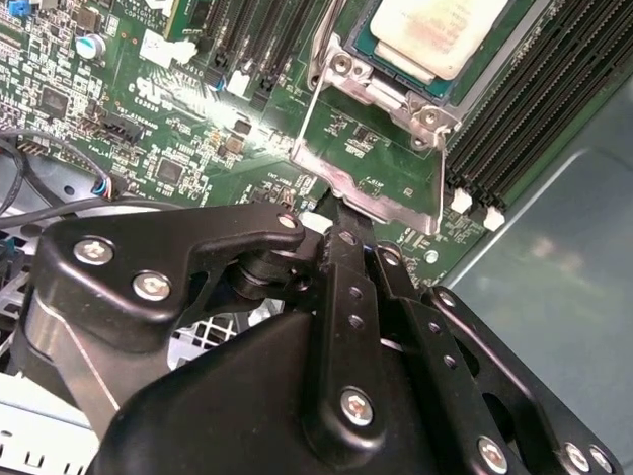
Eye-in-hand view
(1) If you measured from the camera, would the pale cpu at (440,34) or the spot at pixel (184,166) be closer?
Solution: The pale cpu at (440,34), it seems.
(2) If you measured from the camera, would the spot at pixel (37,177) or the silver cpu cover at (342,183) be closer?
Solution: The silver cpu cover at (342,183), it seems.
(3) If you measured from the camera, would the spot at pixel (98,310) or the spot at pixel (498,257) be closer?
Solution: The spot at pixel (98,310), it seems.
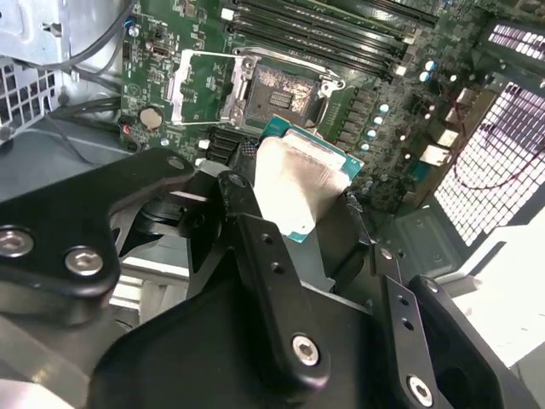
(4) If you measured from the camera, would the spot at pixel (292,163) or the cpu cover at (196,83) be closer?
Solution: The spot at pixel (292,163), it seems.
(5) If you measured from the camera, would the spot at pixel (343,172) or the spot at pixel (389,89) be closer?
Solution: The spot at pixel (343,172), it seems.
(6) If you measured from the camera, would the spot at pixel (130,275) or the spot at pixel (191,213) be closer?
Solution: The spot at pixel (191,213), it seems.
